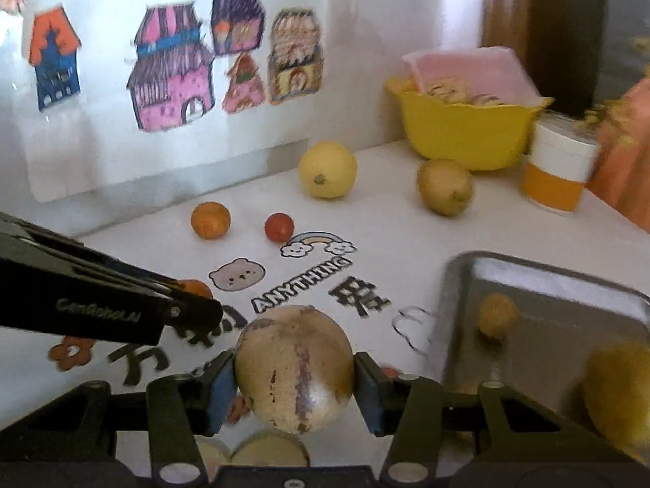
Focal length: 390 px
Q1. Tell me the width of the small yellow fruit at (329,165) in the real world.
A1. approximately 2.2 inches

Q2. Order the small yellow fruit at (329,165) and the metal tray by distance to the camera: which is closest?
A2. the metal tray

